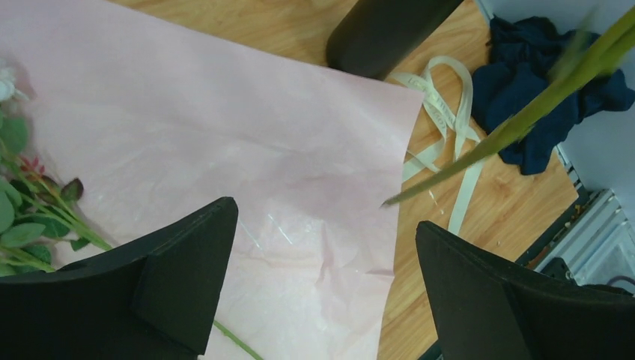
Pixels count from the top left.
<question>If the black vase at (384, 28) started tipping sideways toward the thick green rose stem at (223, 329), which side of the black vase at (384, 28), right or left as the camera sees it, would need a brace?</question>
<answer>left</answer>
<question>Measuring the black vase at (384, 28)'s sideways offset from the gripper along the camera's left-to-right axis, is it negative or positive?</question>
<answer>positive</answer>
